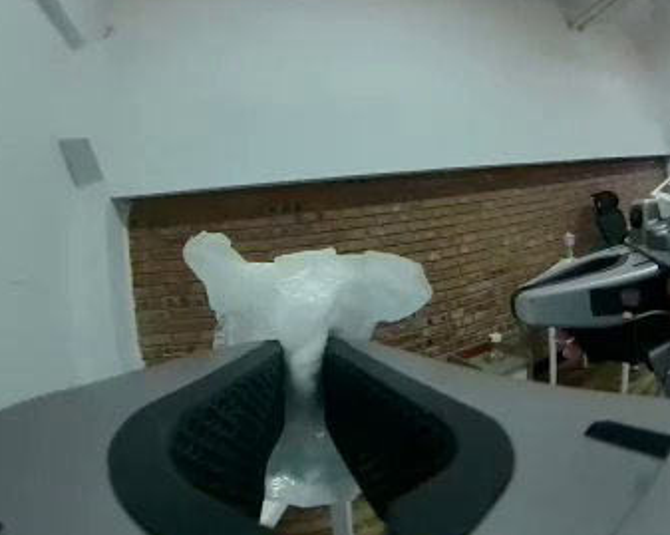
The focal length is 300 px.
nearer the camera? the surface at (142, 178) or the surface at (346, 134)
The surface at (142, 178), it seems.
When you look at this photo, can you tell me which of the two, the surface at (561, 189) or the surface at (94, 229), is positioned farther away from the camera that took it?
It's the surface at (561, 189).
Estimate the camera's range to the surface at (52, 168). (in cm)
About 96 cm.
Range to the surface at (362, 239)? (in cm)
182 cm, roughly.
